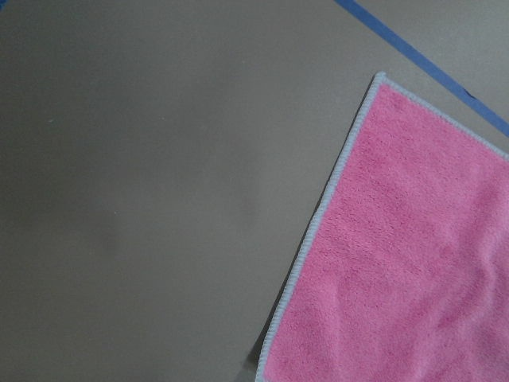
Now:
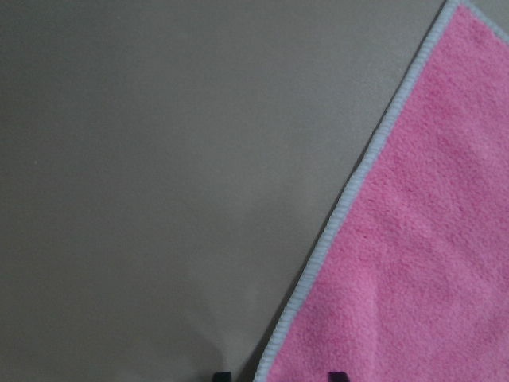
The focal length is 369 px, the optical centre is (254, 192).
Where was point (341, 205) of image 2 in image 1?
[308, 236]
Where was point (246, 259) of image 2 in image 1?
[248, 279]
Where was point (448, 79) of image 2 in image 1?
[377, 139]
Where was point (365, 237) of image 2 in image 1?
[326, 255]
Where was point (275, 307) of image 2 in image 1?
[270, 307]
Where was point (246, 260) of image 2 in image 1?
[248, 280]
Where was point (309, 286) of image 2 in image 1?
[291, 292]
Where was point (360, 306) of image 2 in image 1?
[326, 301]
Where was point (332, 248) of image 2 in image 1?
[304, 266]
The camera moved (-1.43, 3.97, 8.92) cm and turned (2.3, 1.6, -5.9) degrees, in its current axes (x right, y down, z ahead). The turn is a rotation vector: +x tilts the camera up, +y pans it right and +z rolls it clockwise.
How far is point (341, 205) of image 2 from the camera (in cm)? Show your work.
In image 1: (308, 236)
Lens distortion: small
With the camera's turn undone = (308, 236) rotated by (-2.3, -1.6, 5.9) degrees = (292, 256)
Disparity in y = 256 − 205 = 51 px
Pixels from centre = 256 − 192 = 64 px
Depth = (focal length × move down − pixels from centre × move ahead) ÷ disparity = (369 × 3.97 − 64 × 8.92) ÷ 51 = (1464.93 − 570.88) ÷ 51 = 894.05 ÷ 51 = 17.5 cm
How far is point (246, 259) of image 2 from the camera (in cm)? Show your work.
In image 1: (248, 279)
Lens distortion: small
With the camera's turn undone = (248, 279) rotated by (-2.3, -1.6, 5.9) degrees = (228, 293)
Disparity in y = 293 − 259 = 34 px
Pixels from centre = 293 − 192 = 101 px
Depth = (focal length × move down − pixels from centre × move ahead) ÷ disparity = (369 × 3.97 − 101 × 8.92) ÷ 34 = (1464.93 − 900.92) ÷ 34 = 564.01 ÷ 34 = 16.6 cm
